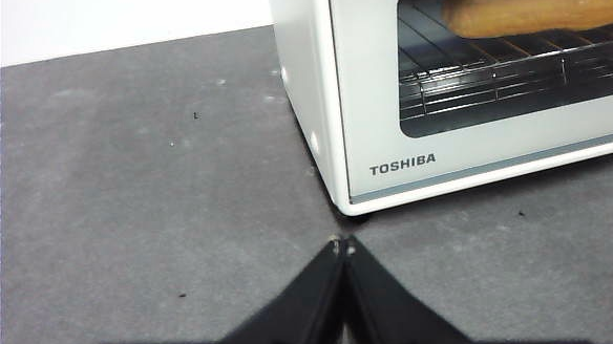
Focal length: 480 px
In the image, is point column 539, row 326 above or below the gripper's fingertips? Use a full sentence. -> In the image, point column 539, row 326 is below the gripper's fingertips.
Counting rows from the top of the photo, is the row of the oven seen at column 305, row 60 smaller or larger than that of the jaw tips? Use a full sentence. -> The row number is smaller for the oven seen at column 305, row 60.
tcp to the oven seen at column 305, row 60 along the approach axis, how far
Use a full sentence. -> Measured along the approach axis, the fingertips are short of the oven seen at column 305, row 60 by 6.6 inches.
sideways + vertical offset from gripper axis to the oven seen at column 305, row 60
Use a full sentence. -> Pointing the fingers straight at the oven seen at column 305, row 60 calls for a shift of 0.9 inches left and 1.0 inches up.
